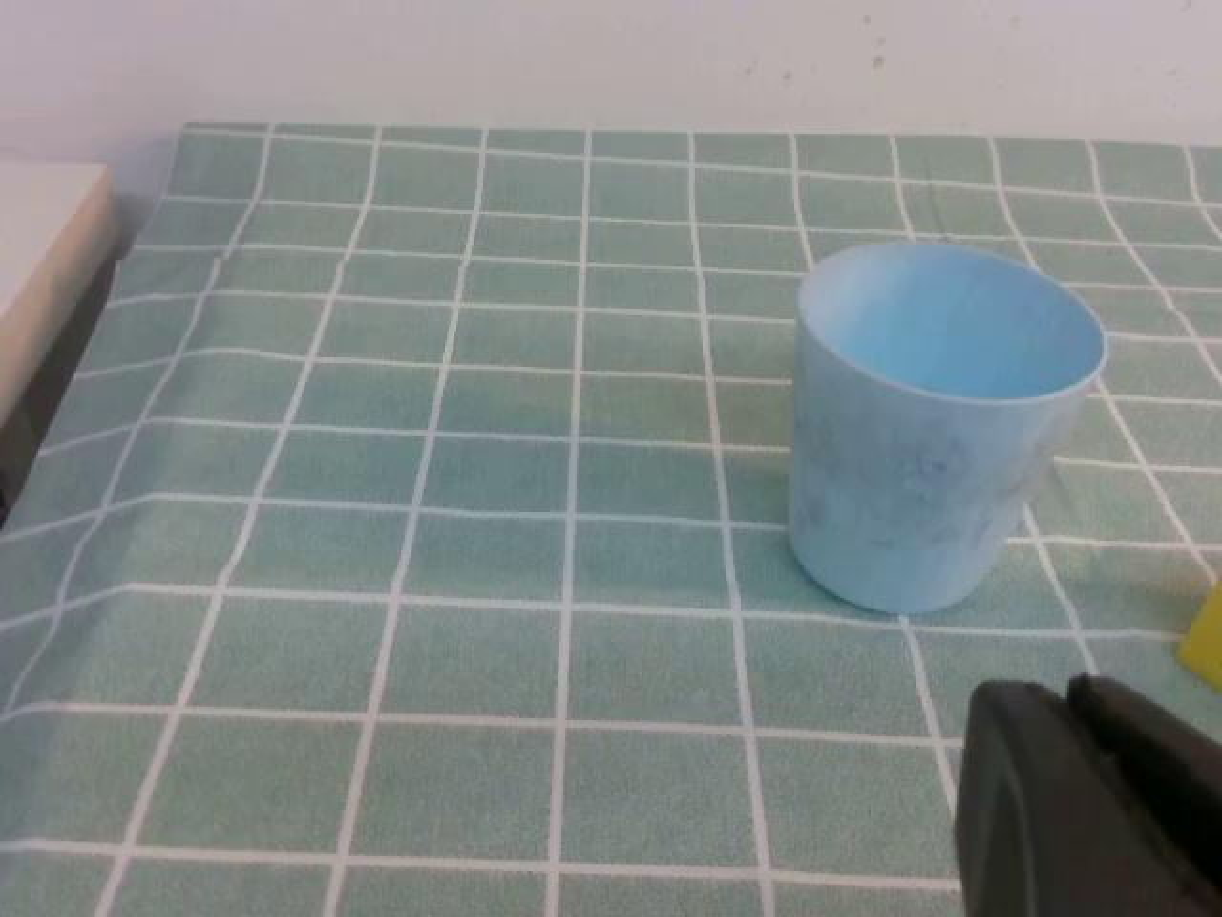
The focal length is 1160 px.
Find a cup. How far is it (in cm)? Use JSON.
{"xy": [940, 449], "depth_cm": 29.6}
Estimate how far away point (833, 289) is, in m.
0.338
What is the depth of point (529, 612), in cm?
32.8
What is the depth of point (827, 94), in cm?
54.3
